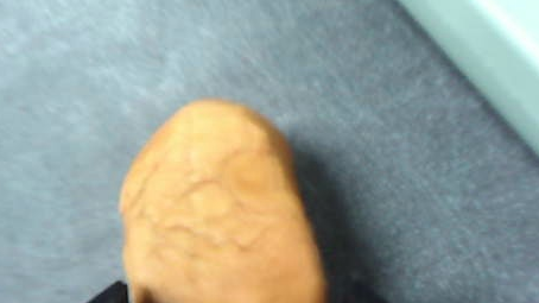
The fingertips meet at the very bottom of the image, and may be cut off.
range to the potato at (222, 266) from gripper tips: 0.7 inches
